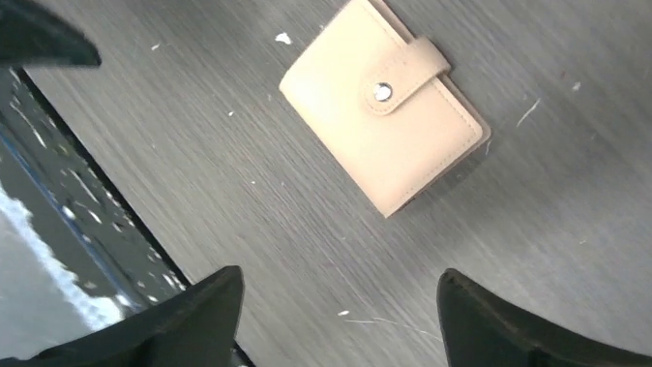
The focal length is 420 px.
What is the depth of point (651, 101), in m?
0.198
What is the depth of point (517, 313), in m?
0.099
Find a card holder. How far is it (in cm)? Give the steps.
Pixel: (369, 89)
Opposite edges: (324, 28), (443, 172)
Size in the image = √((443 − 324)² + (172 − 28)²) = 187 px
Real size ≈ 10.4 cm
Depth = focal length × real size ÷ size in the image = 420 × 10.4 ÷ 187 = 23.4 cm
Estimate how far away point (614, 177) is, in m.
0.212
